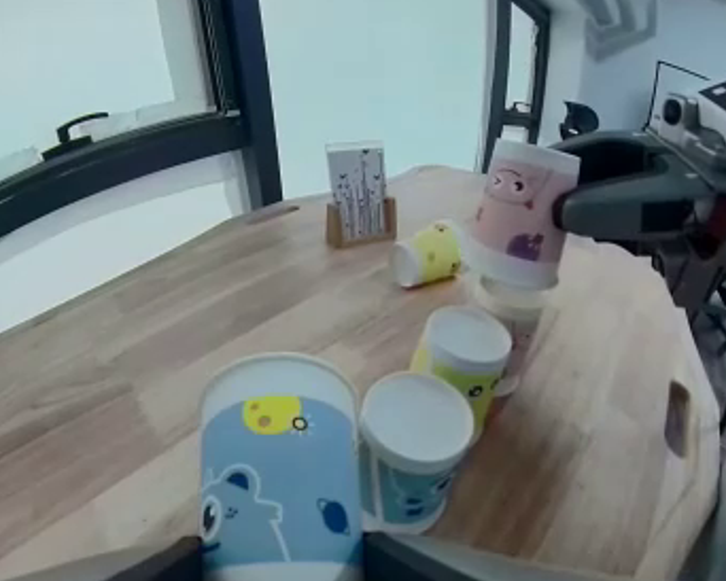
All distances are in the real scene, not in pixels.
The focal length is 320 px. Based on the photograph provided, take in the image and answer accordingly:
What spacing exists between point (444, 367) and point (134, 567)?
177mm

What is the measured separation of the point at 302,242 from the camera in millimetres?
510

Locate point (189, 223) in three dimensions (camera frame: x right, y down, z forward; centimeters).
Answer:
(-46.5, -20.8, 82.1)

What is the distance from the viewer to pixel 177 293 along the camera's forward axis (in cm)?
37.8

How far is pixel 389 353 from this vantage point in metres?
0.303

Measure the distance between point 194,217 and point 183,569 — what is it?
36.44 inches

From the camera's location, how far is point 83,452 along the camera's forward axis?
0.172m

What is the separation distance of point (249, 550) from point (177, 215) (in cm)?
90.3

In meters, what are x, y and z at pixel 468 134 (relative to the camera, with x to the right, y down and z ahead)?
(0.606, -0.882, 1.846)

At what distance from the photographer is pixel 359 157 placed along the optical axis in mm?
477

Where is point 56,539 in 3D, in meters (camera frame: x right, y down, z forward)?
(-0.206, 0.165, 0.108)

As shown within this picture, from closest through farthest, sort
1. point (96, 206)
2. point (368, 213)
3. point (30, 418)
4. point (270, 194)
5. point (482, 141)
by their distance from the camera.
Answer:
1. point (30, 418)
2. point (368, 213)
3. point (96, 206)
4. point (270, 194)
5. point (482, 141)

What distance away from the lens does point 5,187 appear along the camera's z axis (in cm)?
41.0

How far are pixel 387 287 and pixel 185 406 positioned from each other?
26.8cm

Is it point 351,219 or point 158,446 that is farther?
point 351,219

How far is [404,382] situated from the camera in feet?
0.545

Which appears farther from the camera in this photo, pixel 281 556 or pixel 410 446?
pixel 410 446

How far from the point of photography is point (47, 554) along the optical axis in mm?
97

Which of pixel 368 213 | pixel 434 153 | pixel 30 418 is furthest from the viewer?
pixel 434 153

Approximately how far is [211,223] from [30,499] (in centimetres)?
85.1

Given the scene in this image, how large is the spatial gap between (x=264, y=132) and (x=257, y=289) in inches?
24.47

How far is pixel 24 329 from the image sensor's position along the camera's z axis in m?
0.303

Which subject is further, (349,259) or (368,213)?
(368,213)
